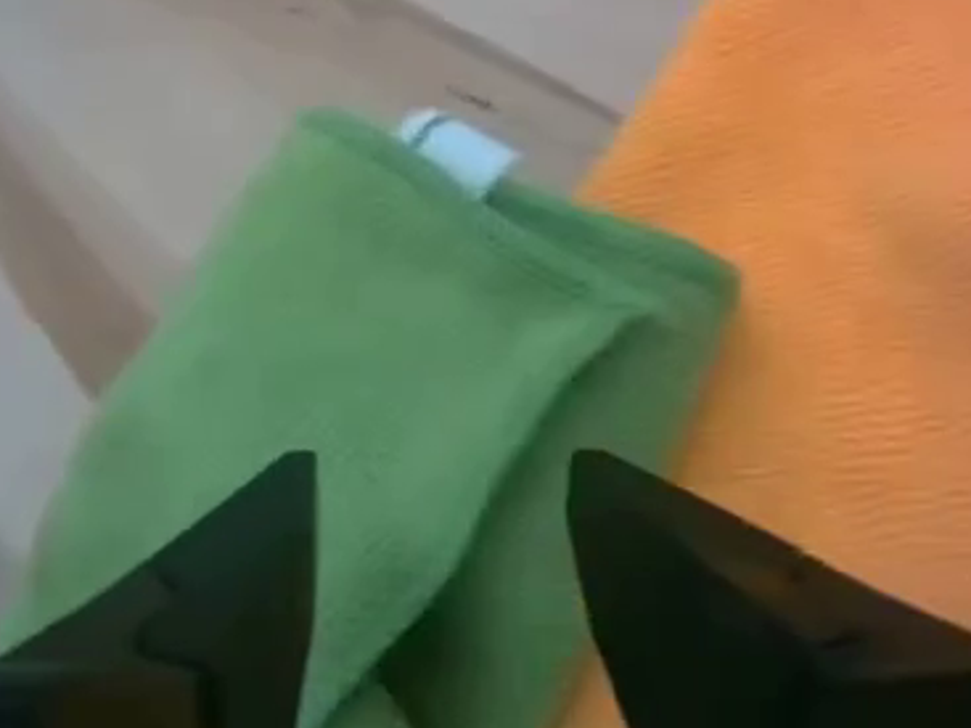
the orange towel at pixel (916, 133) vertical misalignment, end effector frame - Up 3.8 cm.
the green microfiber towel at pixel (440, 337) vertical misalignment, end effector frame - Up 0.7 cm.
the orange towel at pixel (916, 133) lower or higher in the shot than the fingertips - Higher.
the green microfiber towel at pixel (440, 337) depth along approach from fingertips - 3.1 cm.
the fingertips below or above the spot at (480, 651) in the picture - Above.
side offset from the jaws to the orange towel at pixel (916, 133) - Right 7.6 cm.
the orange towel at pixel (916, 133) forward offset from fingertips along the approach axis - 4.0 cm.
